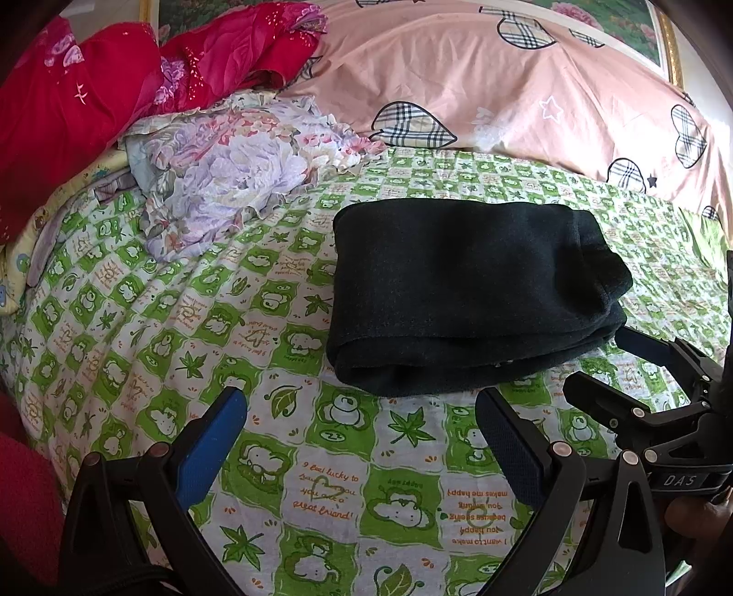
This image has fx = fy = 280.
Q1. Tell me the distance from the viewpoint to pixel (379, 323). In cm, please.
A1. around 14 cm

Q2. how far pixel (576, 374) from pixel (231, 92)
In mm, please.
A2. around 640 mm

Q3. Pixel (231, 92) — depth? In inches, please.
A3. around 15 in

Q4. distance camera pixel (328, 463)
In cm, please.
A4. around 14 cm

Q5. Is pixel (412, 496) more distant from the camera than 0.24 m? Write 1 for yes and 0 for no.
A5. 0

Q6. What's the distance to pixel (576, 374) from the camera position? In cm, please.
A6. around 12 cm

